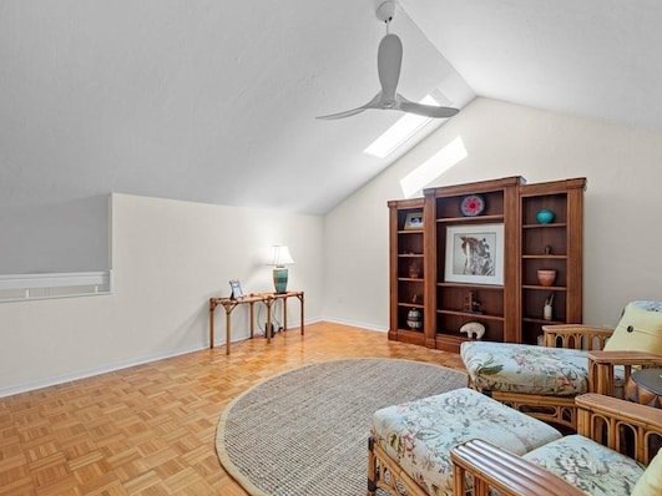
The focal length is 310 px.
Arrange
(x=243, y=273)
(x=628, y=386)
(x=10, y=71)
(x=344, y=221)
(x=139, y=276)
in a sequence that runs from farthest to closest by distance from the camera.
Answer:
(x=344, y=221)
(x=243, y=273)
(x=139, y=276)
(x=10, y=71)
(x=628, y=386)

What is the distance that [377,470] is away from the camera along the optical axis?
4.89 ft

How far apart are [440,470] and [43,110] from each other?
3.09 m

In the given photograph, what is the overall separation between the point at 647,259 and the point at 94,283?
203 inches

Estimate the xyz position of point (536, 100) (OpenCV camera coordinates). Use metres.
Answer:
(2.04, -1.46, 3.01)

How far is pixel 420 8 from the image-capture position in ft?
7.16

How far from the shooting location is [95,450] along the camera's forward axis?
1.86m

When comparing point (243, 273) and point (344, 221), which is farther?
point (344, 221)

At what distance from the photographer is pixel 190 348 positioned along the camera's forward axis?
144 inches

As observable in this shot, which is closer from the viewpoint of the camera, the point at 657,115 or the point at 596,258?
the point at 657,115

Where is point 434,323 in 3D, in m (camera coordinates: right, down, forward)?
(1.25, 0.91, 3.67)

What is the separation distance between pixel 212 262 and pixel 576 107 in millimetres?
4133

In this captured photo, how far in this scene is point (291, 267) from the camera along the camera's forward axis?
15.8 ft

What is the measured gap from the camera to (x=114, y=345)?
3135 millimetres

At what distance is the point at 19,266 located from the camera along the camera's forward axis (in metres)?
2.82

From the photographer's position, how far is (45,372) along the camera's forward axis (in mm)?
2785

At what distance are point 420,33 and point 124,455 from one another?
3610 mm

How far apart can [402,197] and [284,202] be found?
1653 millimetres

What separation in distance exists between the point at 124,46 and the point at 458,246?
137 inches

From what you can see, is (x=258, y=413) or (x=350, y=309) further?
(x=350, y=309)

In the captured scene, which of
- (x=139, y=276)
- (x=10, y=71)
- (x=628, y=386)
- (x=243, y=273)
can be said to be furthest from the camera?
(x=243, y=273)

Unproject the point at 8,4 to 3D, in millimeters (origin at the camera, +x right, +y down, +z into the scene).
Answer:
(-1651, -1248, 1718)

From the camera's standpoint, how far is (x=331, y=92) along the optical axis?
294cm
